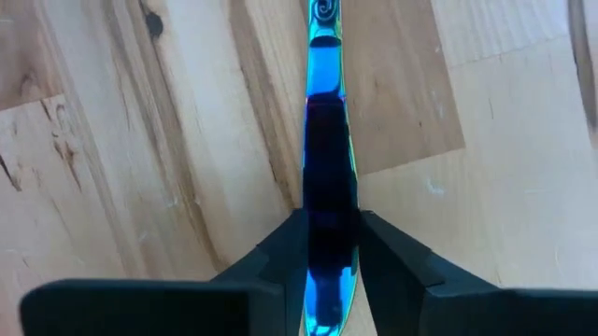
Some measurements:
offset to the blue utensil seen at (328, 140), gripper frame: left 0.001m, up 0.031m, back 0.002m
